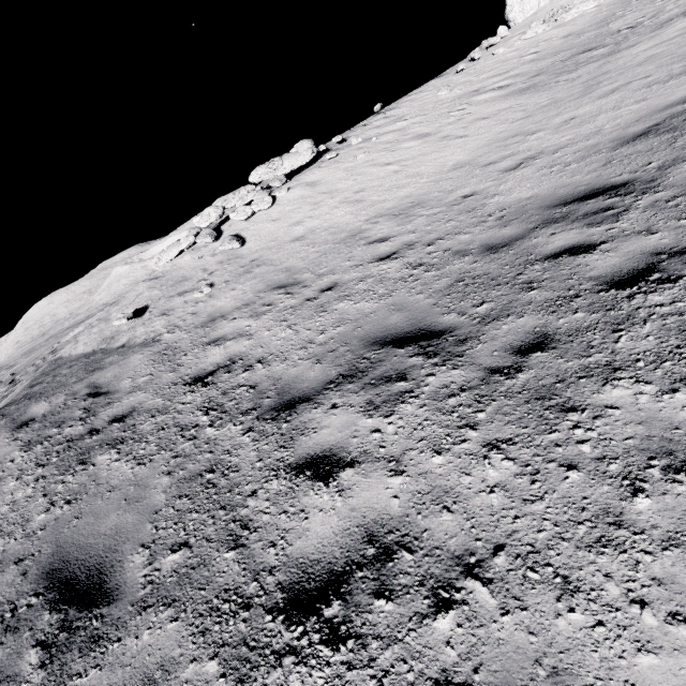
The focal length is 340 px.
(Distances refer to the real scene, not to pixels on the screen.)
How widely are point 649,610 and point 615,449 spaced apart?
91 centimetres

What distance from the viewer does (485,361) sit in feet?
11.1

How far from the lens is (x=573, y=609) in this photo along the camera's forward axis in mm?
1743

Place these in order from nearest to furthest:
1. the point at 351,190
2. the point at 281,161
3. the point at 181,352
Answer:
the point at 181,352, the point at 351,190, the point at 281,161

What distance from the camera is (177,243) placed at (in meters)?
13.5

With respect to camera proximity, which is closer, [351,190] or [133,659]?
[133,659]

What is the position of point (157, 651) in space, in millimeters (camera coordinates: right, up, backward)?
(-1294, -2144, -2387)

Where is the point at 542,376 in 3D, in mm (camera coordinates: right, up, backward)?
(1721, -291, -2953)

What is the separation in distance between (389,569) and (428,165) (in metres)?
11.4

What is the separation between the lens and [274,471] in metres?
3.41

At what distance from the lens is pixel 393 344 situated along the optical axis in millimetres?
4355

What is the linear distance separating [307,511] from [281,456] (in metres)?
0.79

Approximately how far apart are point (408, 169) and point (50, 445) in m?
11.4

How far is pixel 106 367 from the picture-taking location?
24.1ft

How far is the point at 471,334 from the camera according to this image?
12.6ft

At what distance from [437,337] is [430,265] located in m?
2.30

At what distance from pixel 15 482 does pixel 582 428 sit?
22.5 ft

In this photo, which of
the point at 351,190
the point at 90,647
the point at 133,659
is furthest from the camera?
the point at 351,190

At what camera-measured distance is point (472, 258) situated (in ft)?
18.0

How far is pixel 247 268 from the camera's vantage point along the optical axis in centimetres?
956

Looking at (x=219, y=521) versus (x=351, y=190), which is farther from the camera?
(x=351, y=190)

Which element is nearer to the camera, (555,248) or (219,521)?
(219,521)

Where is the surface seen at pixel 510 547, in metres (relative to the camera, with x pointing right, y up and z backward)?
(1.01, -1.23, -2.07)
